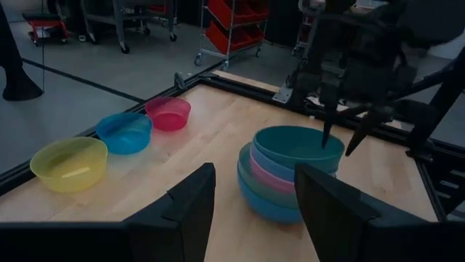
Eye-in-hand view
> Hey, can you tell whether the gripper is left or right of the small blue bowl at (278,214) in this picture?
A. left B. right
A
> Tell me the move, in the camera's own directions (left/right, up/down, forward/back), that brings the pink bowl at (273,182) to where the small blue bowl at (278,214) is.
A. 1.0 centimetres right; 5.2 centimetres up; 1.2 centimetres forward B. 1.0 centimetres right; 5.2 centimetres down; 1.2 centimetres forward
B
